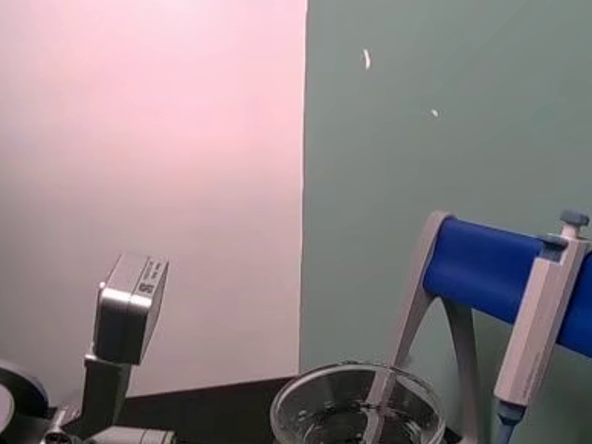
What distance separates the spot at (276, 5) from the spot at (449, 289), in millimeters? approx 686 millimeters
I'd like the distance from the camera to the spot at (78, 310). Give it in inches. That's 40.3 inches.
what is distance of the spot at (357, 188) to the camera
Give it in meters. I'd say 0.912 meters.
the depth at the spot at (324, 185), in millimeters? That's 1026 millimeters.
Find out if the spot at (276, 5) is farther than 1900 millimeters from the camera no
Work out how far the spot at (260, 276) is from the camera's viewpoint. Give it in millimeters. 1107 millimeters.
